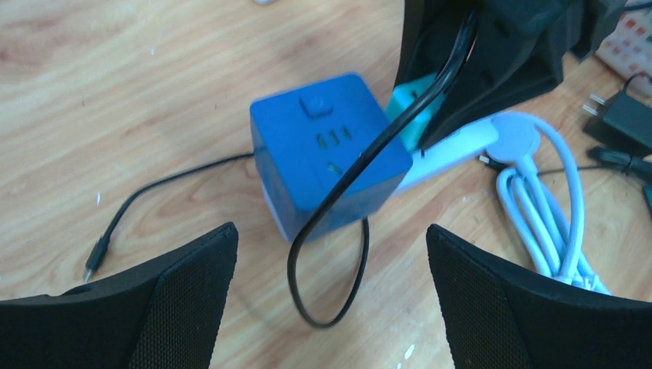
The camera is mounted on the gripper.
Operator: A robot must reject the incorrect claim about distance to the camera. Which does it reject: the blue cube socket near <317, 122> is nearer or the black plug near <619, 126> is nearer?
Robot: The black plug is nearer
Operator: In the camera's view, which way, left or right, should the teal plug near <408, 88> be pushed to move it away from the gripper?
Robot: Right
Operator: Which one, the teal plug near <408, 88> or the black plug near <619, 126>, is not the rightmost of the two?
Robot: The teal plug
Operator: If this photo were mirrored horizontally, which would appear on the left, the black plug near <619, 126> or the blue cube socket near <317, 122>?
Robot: The black plug
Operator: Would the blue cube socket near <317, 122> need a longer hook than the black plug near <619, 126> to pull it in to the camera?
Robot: No
